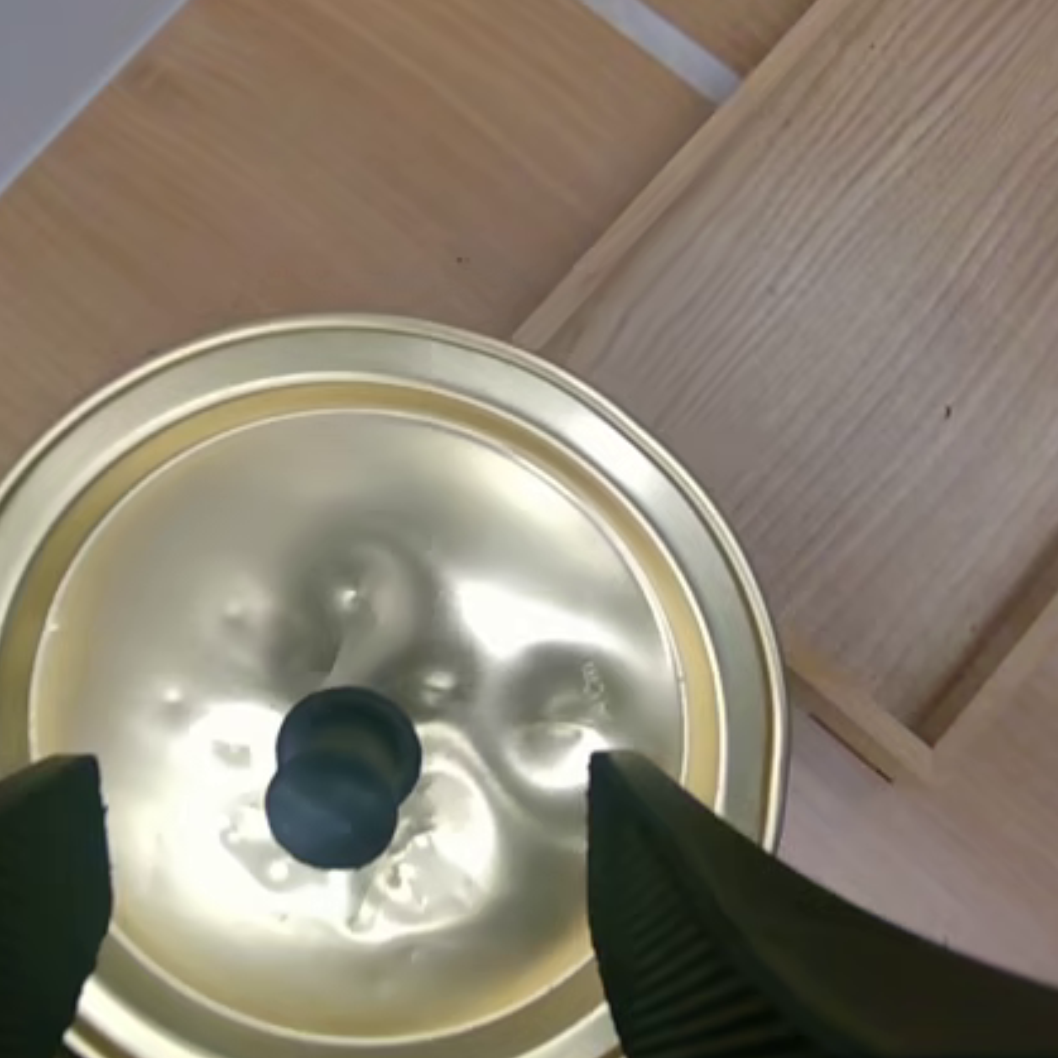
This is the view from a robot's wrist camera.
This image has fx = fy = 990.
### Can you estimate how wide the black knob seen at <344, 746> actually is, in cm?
2.3 centimetres, roughly.

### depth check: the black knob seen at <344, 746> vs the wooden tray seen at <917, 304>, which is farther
My answer is the wooden tray.

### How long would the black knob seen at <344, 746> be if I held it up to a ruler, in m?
My estimate is 0.033 metres.

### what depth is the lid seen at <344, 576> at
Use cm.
19.3 centimetres from the camera.

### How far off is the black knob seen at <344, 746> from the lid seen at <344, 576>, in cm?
I'd say 3.7 centimetres.

